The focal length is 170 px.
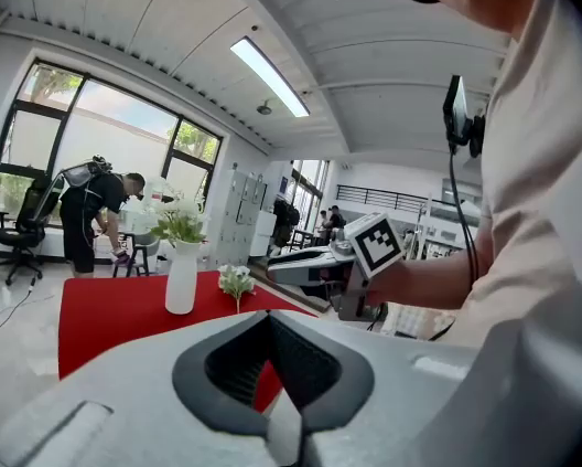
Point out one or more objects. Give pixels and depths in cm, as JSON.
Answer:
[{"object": "vase", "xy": [180, 277], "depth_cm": 42.5}]

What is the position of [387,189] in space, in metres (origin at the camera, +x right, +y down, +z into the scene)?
(3.545, -1.576, 5.669)

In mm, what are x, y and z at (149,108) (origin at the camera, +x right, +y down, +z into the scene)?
(-2190, -2008, 1692)

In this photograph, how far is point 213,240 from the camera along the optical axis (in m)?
2.76

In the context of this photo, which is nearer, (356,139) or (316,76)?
(316,76)

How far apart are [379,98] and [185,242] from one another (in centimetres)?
250.1

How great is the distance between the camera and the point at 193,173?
2.72m

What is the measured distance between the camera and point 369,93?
1579 mm

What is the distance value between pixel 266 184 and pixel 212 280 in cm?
294.3

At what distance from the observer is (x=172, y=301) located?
417 millimetres

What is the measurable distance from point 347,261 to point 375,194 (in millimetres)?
6511

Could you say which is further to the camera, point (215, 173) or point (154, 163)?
point (215, 173)

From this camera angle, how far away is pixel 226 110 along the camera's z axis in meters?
2.45

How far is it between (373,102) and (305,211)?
11.988ft

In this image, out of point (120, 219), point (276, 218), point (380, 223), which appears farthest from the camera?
point (276, 218)

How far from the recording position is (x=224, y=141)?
2.88 metres

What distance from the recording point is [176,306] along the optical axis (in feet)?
1.39

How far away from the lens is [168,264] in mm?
2110
